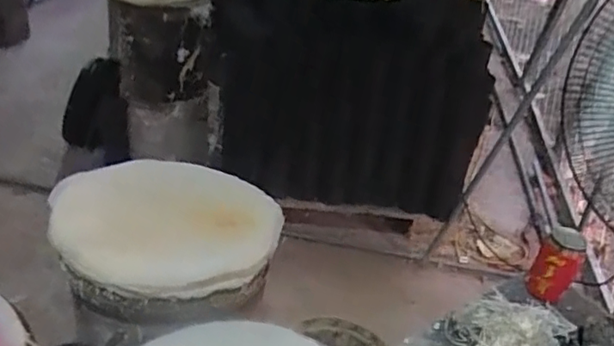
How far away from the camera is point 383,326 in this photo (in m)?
2.098

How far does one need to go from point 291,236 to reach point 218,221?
4.121 ft

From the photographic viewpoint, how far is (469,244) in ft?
7.684

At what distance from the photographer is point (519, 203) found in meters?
2.516

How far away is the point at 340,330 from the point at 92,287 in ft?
2.047

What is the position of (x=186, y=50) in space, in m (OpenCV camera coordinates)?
(-0.512, -0.519, 2.434)

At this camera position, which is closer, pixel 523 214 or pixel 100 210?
pixel 100 210

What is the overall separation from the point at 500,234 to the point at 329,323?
4.660ft

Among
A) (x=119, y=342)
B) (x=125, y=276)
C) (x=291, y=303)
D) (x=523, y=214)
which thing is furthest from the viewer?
(x=523, y=214)

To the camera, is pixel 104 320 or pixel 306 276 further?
pixel 306 276

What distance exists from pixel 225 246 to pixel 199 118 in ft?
5.271

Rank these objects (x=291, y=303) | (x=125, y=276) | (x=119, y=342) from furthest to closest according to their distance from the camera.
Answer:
(x=291, y=303) → (x=119, y=342) → (x=125, y=276)

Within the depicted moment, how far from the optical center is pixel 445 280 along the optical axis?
2217 mm

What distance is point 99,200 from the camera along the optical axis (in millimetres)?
1124

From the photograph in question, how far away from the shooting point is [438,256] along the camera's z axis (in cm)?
226.9

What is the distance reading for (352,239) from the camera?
233.5cm

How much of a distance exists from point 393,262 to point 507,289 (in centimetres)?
131.6

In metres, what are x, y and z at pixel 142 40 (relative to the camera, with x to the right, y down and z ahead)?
(-0.698, -0.563, 2.435)

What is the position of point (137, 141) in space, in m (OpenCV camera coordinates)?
(-0.767, -0.142, 2.594)

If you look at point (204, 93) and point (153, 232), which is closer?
point (153, 232)

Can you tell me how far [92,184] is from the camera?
1.167 meters

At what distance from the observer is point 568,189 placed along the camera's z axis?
2663mm

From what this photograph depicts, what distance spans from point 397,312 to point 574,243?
4.348 ft
